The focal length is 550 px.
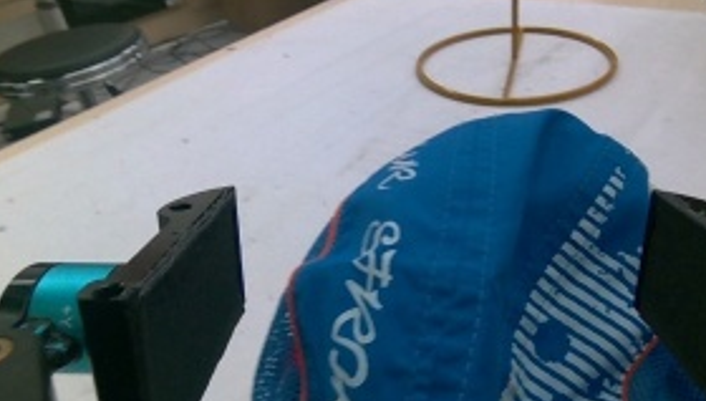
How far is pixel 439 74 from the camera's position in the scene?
1.444ft

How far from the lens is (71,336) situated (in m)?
0.079

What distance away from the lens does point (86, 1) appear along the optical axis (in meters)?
2.506

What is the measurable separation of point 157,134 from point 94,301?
37.0 centimetres

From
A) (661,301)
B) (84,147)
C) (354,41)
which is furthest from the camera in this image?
(354,41)

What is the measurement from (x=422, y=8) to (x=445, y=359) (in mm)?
544

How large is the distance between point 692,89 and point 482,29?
0.197 m

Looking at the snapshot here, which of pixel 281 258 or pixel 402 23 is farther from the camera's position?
pixel 402 23

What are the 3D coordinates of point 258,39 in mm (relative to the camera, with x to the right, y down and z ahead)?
(-98, -170, 579)

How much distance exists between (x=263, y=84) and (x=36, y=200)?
0.633ft

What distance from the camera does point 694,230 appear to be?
82mm

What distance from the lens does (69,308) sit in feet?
0.261

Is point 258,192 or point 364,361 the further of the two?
point 258,192

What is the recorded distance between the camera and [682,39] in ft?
1.444

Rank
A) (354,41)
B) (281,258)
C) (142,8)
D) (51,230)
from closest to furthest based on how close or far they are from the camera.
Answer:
(281,258) → (51,230) → (354,41) → (142,8)

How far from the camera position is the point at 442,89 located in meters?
0.405

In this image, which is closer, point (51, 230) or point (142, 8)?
point (51, 230)

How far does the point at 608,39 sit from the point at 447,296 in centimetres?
42.8

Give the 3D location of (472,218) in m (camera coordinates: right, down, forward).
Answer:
(0.028, 0.004, 0.127)

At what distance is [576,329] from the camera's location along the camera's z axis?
0.422 feet

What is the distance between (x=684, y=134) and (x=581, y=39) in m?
0.173

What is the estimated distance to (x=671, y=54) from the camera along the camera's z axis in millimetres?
418

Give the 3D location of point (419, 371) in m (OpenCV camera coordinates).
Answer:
(0.013, 0.034, 0.107)
